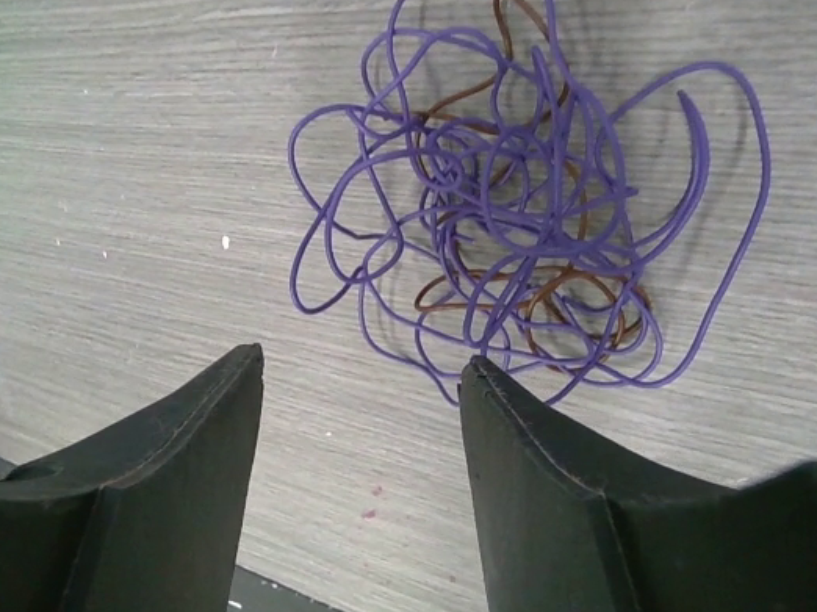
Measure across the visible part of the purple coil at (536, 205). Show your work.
Actual size ≈ 14.0 cm
Opposite edges: (341, 103), (720, 302)
Size in the image = √((720 - 341)² + (302 - 103)²) = 428 px
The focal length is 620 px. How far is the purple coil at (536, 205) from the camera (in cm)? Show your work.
Distance from the camera = focal length × actual size / size in the image = 620 × 14.0 / 428 = 20.3 cm
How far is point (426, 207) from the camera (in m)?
0.218
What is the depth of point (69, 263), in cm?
32.0
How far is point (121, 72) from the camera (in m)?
0.262
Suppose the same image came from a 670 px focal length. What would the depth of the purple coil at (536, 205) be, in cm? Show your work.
Distance from the camera = focal length × actual size / size in the image = 670 × 14.0 / 428 = 21.9 cm
